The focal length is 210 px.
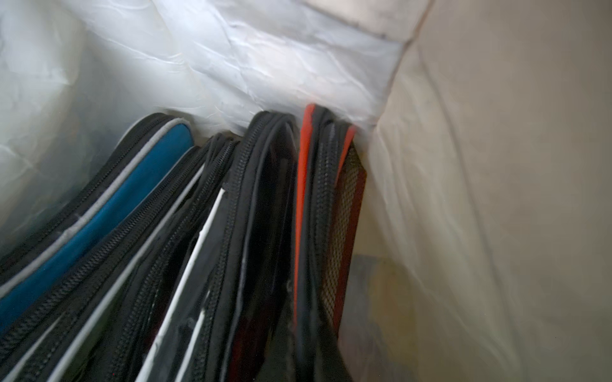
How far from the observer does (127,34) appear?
0.469 ft

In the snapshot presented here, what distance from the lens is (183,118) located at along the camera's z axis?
19.7 centimetres

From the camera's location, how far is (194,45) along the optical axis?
131 millimetres

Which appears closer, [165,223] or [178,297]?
[178,297]

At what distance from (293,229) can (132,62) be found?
0.580 ft

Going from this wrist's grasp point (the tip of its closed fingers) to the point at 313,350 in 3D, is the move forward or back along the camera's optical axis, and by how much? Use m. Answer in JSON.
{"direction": "back", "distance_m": 0.023}

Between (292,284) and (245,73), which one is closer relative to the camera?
(292,284)

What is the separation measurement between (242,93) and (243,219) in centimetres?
8.3

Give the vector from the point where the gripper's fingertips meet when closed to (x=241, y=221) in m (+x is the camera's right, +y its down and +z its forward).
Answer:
(-0.036, -0.033, 0.029)

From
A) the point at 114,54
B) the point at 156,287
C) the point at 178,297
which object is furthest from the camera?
the point at 114,54

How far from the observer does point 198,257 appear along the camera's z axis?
12.4 centimetres

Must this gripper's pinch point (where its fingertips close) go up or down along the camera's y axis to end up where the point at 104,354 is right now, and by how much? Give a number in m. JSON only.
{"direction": "down", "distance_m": 0.037}

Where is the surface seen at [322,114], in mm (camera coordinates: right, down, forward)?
(9, -31, 97)

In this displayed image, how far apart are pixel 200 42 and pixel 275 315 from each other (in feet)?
0.513

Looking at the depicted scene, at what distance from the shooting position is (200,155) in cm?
18.0

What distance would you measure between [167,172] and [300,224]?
14.2cm

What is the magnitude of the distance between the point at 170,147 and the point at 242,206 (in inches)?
3.89

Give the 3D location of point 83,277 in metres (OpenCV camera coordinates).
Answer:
(-0.136, 0.051, 0.134)

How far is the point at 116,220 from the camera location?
155 millimetres

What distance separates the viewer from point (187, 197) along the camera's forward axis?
0.170m

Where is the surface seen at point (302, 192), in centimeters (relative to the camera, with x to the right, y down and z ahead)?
(0.0, 0.2, 10.3)

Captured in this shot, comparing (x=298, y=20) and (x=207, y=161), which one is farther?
(x=207, y=161)

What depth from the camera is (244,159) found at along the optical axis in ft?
0.404

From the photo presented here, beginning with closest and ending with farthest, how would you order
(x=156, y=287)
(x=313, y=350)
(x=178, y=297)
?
(x=313, y=350) < (x=178, y=297) < (x=156, y=287)

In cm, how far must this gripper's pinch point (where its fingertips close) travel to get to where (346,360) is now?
8.5

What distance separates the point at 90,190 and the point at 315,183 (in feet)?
0.528

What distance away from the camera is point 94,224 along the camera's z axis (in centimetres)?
14.6
